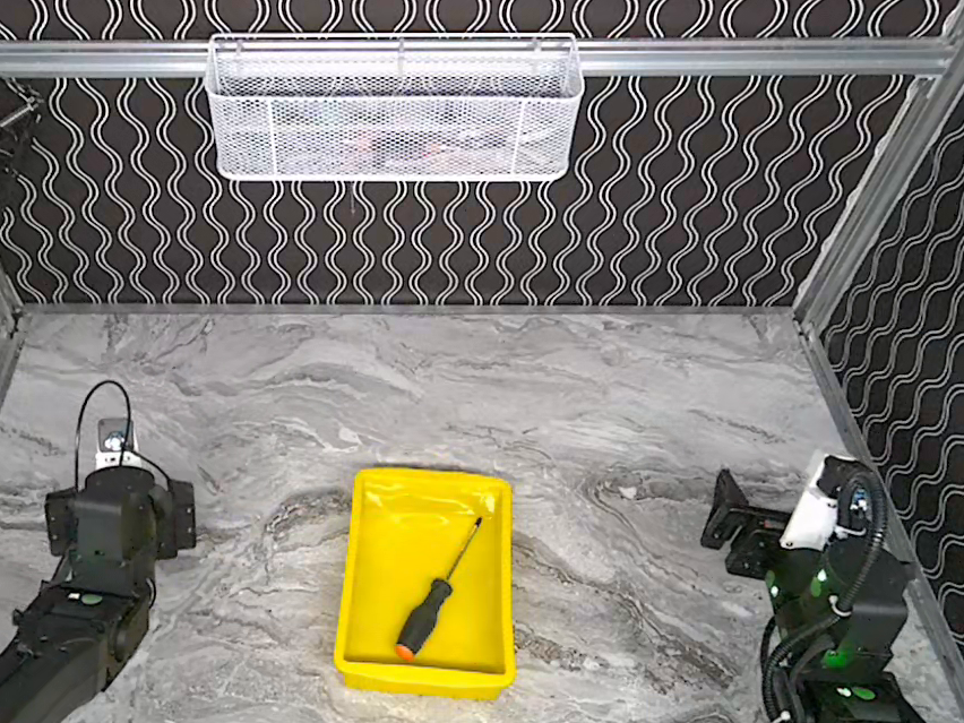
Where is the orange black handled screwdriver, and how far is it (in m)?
(415, 630), 0.894 m
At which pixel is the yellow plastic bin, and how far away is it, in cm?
(407, 530), 100.5 cm
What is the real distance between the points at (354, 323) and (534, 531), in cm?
40.3
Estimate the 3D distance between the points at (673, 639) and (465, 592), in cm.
23.0
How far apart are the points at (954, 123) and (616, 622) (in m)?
0.70
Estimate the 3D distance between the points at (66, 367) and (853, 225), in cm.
107.8
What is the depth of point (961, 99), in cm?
96.5
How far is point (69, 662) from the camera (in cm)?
58.0
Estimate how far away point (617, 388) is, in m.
1.14
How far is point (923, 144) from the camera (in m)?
1.01
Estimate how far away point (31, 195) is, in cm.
112.2
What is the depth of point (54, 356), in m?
1.18
